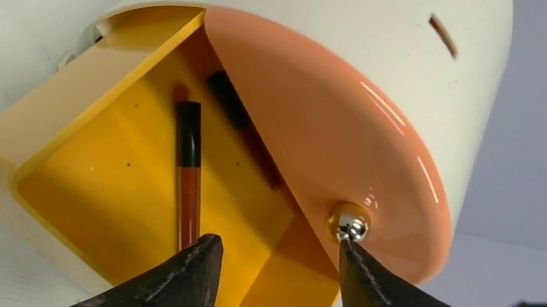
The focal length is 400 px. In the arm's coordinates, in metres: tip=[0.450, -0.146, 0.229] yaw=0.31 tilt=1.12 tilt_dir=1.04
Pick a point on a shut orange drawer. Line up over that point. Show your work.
Shut orange drawer: pixel (314, 128)
Spot straight below the gripper: (109, 205)
Error right in the picture ≈ 0.031 m
Error up in the picture ≈ 0.042 m
Picture right, in the arm's axes = (cos(yaw), sin(yaw)) = (cos(0.31), sin(0.31)) = (0.952, 0.305)
Picture up, in the arm's axes = (-sin(yaw), cos(yaw)) = (-0.305, 0.952)
Move = error right · picture right + error up · picture up = 0.031 · (0.952, 0.305) + 0.042 · (-0.305, 0.952) = (0.017, 0.049) m
Target = tip + move = (0.450, -0.146) + (0.017, 0.049) = (0.467, -0.097) m
Distance to move = √(0.017² + 0.049²) = 0.052 m
Lined up already (within 0.02 m)? 0.052 ≥ 0.02, so no
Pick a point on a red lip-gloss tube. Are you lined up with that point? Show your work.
Red lip-gloss tube: pixel (188, 194)
Spot straight below the gripper: (109, 205)
Error right in the picture ≈ 0.049 m
Error up in the picture ≈ -0.001 m
Picture right, in the arm's axes = (cos(yaw), sin(yaw)) = (cos(0.31), sin(0.31)) = (0.952, 0.305)
Picture up, in the arm's axes = (-sin(yaw), cos(yaw)) = (-0.305, 0.952)
Move = error right · picture right + error up · picture up = 0.049 · (0.952, 0.305) + (-0.001) · (-0.305, 0.952) = (0.047, 0.014) m
Target = tip + move = (0.450, -0.146) + (0.047, 0.014) = (0.497, -0.132) m
Distance to move = √(0.047² + 0.014²) = 0.049 m
Lined up (within 0.02 m)? 0.049 ≥ 0.02, so no
